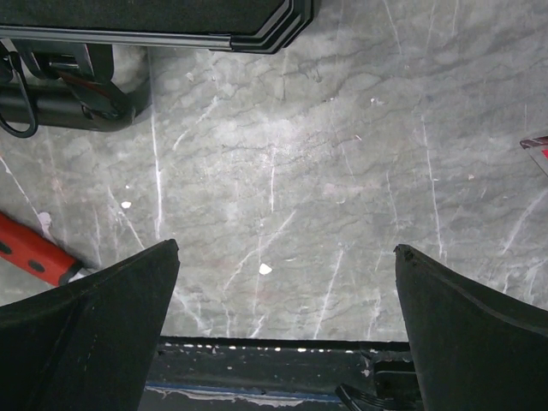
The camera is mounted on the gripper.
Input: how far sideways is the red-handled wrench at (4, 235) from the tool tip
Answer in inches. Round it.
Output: left by 9 in
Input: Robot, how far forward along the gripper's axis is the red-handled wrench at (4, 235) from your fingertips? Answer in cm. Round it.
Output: 8 cm
